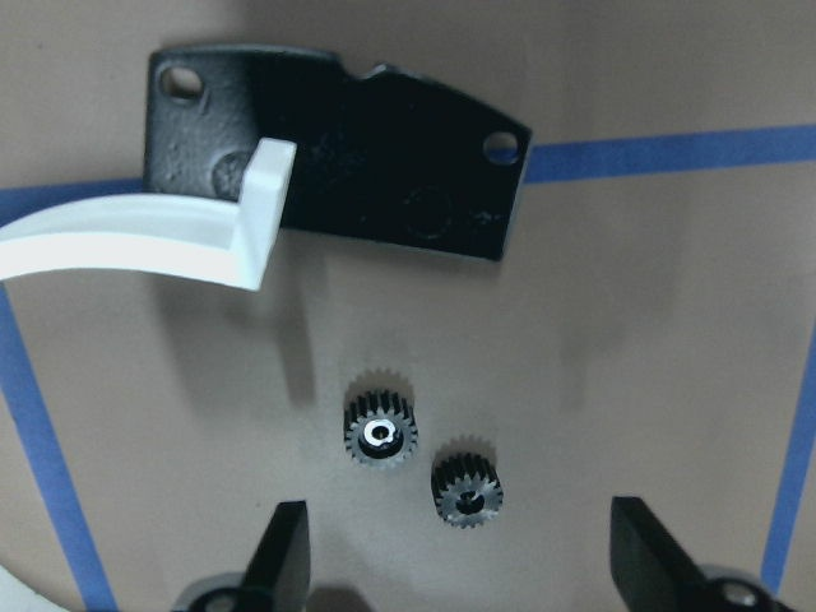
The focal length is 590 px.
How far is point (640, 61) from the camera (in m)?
0.162
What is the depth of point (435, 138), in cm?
15.3
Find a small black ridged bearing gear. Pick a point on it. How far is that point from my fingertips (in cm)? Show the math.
Where the fingertips would meet: at (457, 519), depth ≈ 16.0 cm
Small black ridged bearing gear: at (378, 423), depth ≈ 18.7 cm
Ahead = object depth - fingertip depth = 18.7 - 16.0 = 2.7 cm
Right of the fingertips ≈ -2.3 cm
Down from the fingertips ≈ -2.1 cm
Distance = √(ahead² + right² + down²) = √(2.7² + (-2.3)² + (-2.1)²) = 4.1 cm
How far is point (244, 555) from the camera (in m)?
0.209
